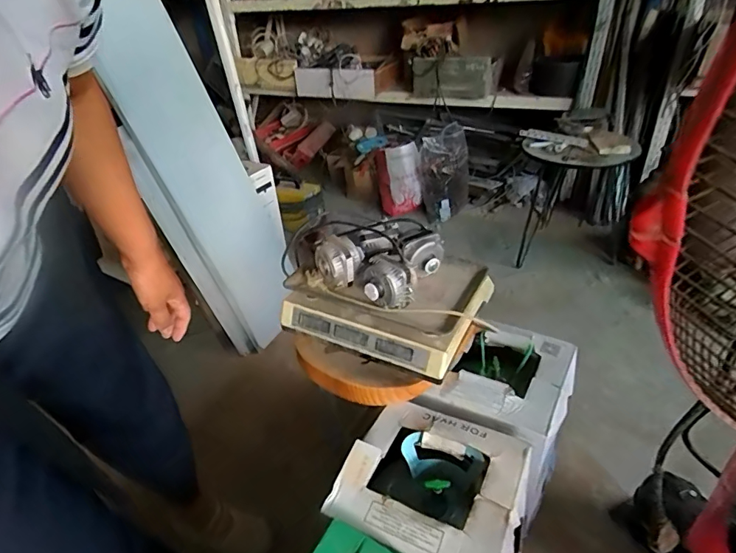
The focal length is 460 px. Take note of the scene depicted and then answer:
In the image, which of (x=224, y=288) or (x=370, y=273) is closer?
(x=370, y=273)

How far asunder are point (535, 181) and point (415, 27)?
936 millimetres

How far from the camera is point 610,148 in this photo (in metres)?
1.606

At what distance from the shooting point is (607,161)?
1.609m

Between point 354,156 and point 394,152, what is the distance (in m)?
0.356

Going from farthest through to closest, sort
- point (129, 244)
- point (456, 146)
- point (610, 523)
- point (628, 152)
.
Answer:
point (456, 146) > point (628, 152) > point (610, 523) > point (129, 244)

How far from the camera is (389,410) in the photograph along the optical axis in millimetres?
803

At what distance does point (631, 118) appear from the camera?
211.8 cm

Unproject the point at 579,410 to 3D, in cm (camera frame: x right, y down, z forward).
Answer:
(58.0, 36.9, 126.1)

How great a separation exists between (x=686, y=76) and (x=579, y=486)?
1.601 meters

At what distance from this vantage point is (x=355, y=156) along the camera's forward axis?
238.7cm

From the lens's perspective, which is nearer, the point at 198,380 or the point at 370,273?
the point at 370,273

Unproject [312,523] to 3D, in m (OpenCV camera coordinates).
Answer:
(-0.163, 0.719, 1.306)

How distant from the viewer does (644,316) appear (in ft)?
4.875

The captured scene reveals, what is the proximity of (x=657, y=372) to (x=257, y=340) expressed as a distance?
1.218 metres

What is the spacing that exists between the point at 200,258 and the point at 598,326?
1.316 meters

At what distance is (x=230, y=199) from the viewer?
1508 millimetres

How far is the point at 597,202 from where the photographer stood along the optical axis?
2103 mm

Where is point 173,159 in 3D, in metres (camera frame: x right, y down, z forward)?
(-0.610, -0.364, 1.425)

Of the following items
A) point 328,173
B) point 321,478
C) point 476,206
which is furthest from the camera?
point 328,173

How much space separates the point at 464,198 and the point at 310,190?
748mm

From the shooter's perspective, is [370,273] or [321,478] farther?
[321,478]

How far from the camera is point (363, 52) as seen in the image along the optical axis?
8.061 ft
